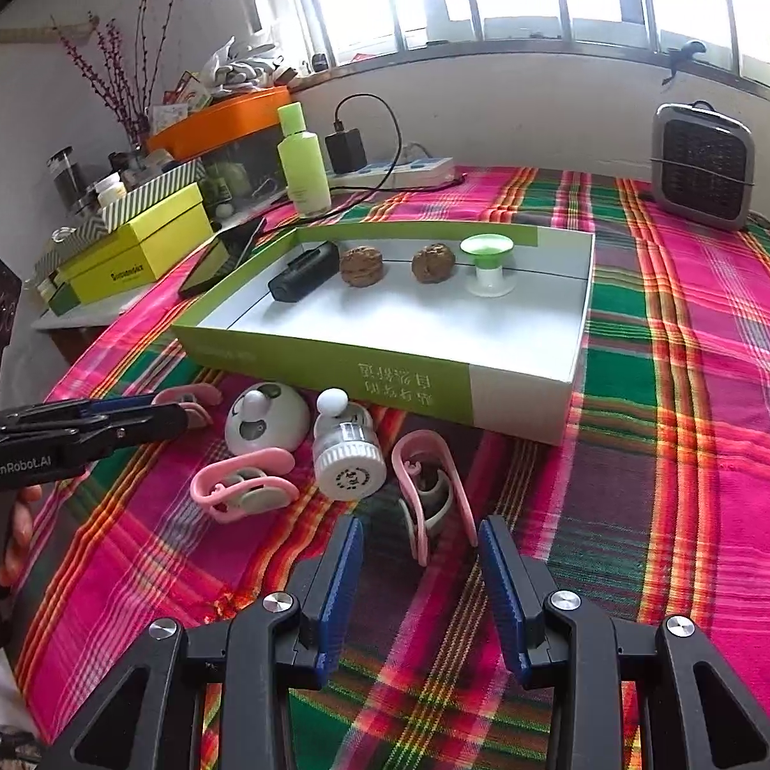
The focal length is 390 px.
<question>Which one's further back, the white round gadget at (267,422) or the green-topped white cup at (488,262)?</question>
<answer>the green-topped white cup</answer>
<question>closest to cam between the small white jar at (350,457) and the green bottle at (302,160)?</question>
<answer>the small white jar</answer>
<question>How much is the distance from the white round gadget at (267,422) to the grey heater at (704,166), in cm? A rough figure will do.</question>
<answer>45 cm</answer>
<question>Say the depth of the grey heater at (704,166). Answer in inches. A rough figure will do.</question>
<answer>10 in</answer>
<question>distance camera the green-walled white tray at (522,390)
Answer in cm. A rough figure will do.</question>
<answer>14 cm</answer>
